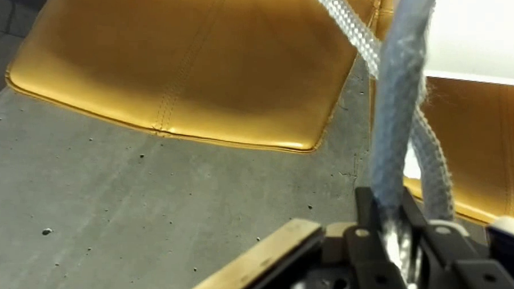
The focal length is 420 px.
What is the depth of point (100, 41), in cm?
49.0
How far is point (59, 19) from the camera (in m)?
0.493
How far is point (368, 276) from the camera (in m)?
0.099
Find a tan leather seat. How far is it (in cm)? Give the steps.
Location: (188, 53)
Endpoints: (29, 34), (351, 64)
Span in pixels = √((351 - 29)² + (64 - 34)²) = 323 px
True span ≈ 37.1 cm
Depth = focal length · true span / span in pixels = 420 · 37.1 / 323 = 48.2 cm
